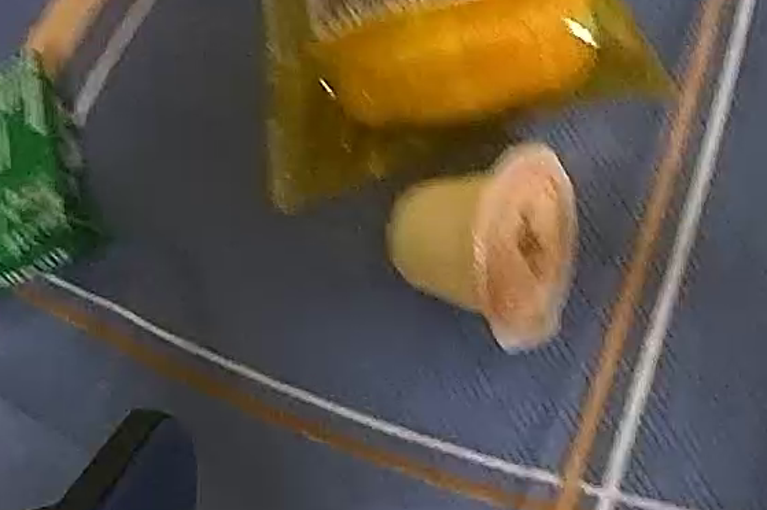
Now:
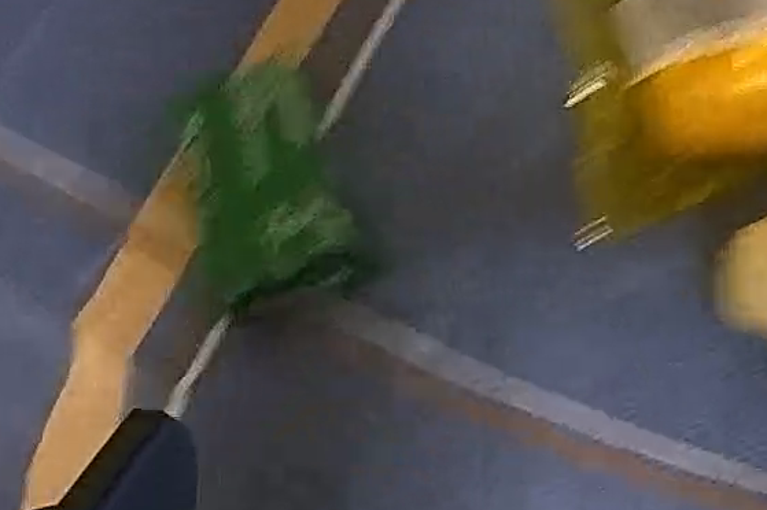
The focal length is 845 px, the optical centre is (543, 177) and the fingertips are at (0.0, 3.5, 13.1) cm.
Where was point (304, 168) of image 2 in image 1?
[42, 154]
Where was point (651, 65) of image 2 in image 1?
[322, 42]
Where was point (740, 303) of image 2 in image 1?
[405, 266]
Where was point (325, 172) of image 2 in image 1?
[69, 157]
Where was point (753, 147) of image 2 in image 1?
[427, 116]
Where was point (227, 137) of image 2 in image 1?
out of view
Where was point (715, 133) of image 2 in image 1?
[384, 104]
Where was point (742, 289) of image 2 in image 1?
[405, 252]
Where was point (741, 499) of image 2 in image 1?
[401, 460]
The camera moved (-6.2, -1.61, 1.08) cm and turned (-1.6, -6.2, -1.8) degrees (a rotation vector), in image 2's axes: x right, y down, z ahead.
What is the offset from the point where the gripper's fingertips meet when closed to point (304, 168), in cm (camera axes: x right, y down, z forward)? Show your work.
Same point in image 1: (42, 154)
Lens distortion: too large to triangulate
Estimated depth ≈ 22.6 cm
Right of the camera ≈ -6.6 cm
Down from the camera ≈ -0.3 cm
From the fingertips = (right, down, depth) − fingertips = (-6.6, -0.3, 22.6) − (0.0, 3.5, 13.1) = (-6.6, -3.8, 9.5) cm
Would closing now pinch that exact spot? no
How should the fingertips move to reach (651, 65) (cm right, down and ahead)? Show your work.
Same point in image 1: (322, 42)
Lens distortion: small
Without the rotation = (322, 42) rotated by (1.6, 6.2, 1.8) degrees = (421, 16)
Disparity in x = 421 − 651 = -230 px
Pixels from centre = 421 − 543 = -122 px
Depth = (focal length × move right − pixels from centre × move ahead) / disparity = (845 × (-6.2) − (-122) × 1.08) / (-230) = (-5239 − (-131.76)) / (-230) = -5107.24 / (-230) = 22.2 cm
Right of the camera = (x − centre x) × depth / focal length = (651 − 543) × 22.2 / 845 = 2.8 cm
Down from the camera = (y − centre y) × depth / focal length = (65 − 177) × 22.2 / 845 = -2.9 cm
From the fingertips = (right, down, depth) − fingertips = (2.8, -2.9, 22.2) − (0.0, 3.5, 13.1) = (2.8, -6.4, 9.1) cm
Would closing now pinch that exact spot? no
